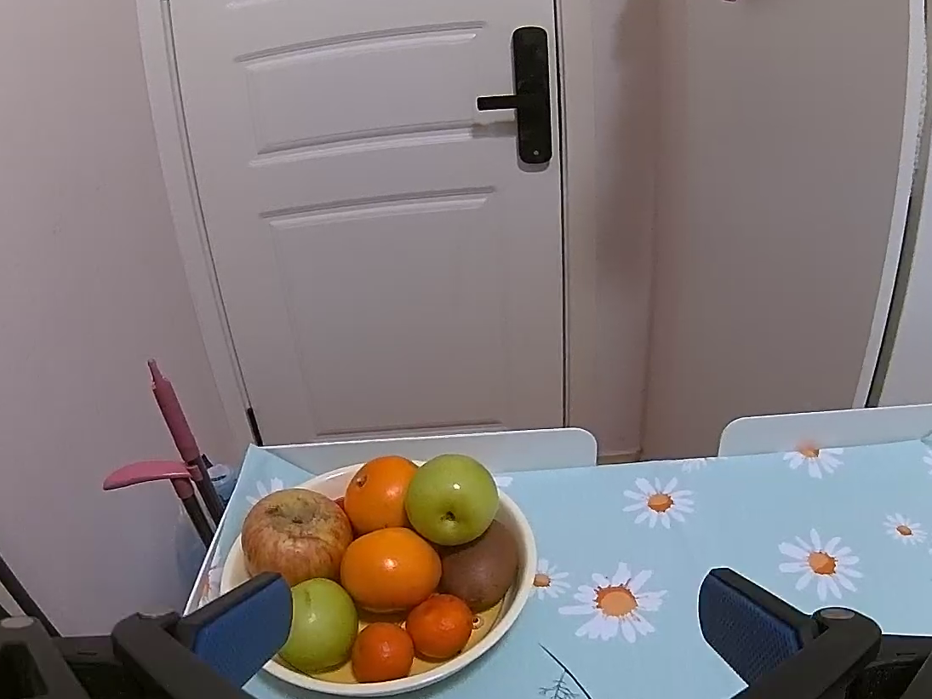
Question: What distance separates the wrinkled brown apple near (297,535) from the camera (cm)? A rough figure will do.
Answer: It's roughly 37 cm from the lens.

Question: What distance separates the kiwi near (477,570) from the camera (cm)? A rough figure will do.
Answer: It's roughly 37 cm from the lens.

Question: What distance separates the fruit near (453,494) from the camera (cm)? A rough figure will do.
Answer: It's roughly 36 cm from the lens.

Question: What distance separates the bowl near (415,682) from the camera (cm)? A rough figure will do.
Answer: It's roughly 31 cm from the lens.

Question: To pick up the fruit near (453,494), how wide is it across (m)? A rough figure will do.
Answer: Around 0.05 m, I'd say.

